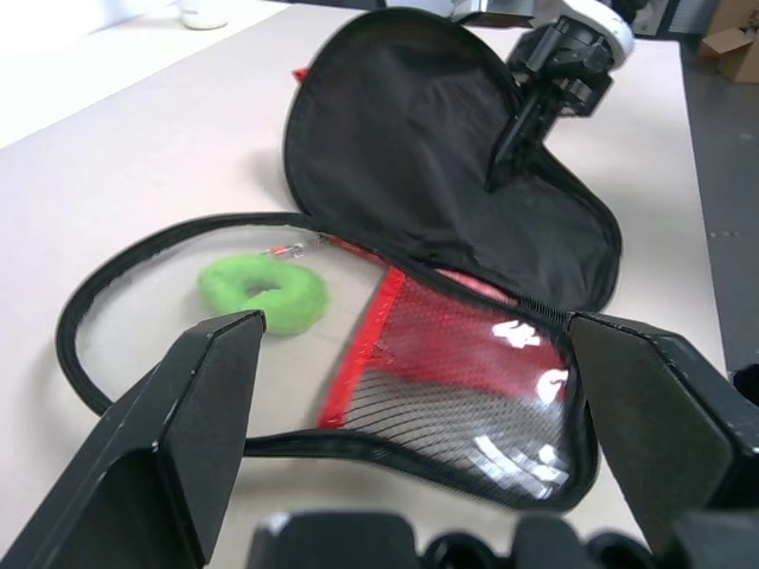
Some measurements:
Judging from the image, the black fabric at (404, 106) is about 9.3 inches long.
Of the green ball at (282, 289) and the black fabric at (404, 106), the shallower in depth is the green ball.
